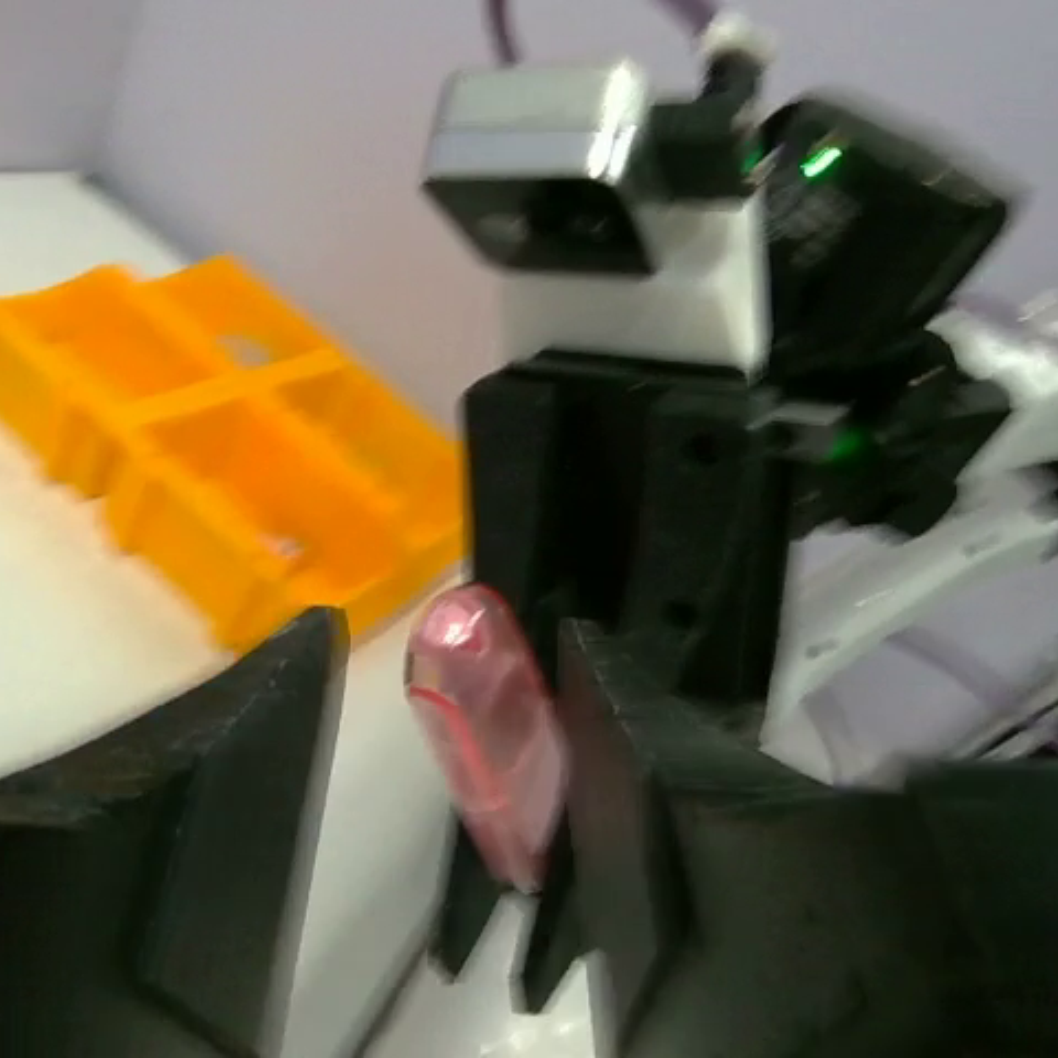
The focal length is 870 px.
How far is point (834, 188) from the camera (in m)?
0.211
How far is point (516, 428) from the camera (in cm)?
18.0
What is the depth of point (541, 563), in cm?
18.2
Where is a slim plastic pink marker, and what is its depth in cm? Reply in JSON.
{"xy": [477, 693], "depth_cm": 12.6}
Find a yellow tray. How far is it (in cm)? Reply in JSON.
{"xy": [252, 461], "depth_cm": 59.6}
